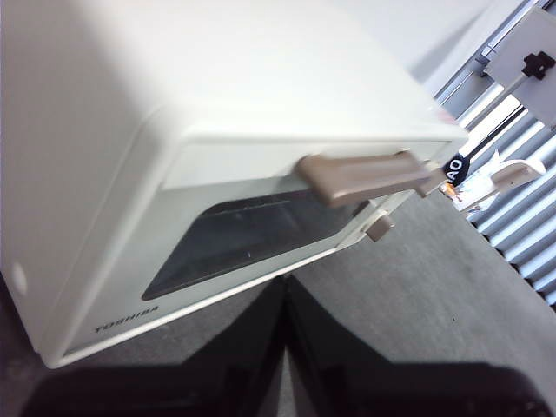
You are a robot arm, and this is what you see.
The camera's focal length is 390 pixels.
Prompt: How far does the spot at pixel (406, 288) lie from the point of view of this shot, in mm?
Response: 538 mm.

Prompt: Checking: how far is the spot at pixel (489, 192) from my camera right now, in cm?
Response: 177.4 cm.

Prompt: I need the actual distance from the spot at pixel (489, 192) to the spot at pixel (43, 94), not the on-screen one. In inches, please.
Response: 74.9 in.

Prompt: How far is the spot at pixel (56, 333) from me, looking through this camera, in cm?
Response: 20.3 cm.

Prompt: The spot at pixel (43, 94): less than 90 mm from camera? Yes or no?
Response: No.

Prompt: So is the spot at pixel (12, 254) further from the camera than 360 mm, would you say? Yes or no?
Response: No.

